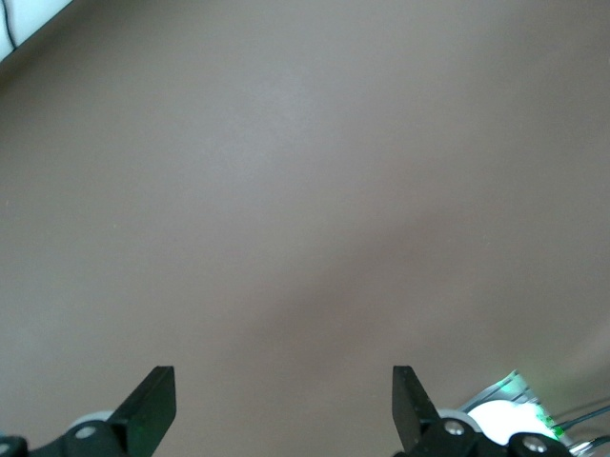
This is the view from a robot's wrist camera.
[request] Distance of the surface at [450, 391] from the lens?
[reply] 66.7 cm from the camera.
[request] I need the actual distance from the surface at [512, 196] to the surface at [450, 391], not the on-screen one.
[reply] ~36.4 cm
[request] What's the distance from my viewpoint to the surface at [512, 196]?
[reply] Its depth is about 61.8 cm.
[request] what's the real distance the surface at [106, 111] to the surface at [188, 229]
[reply] My estimate is 22.1 cm.
[request] distance the surface at [456, 94] and the surface at [298, 163]
[reply] roughly 27.5 cm
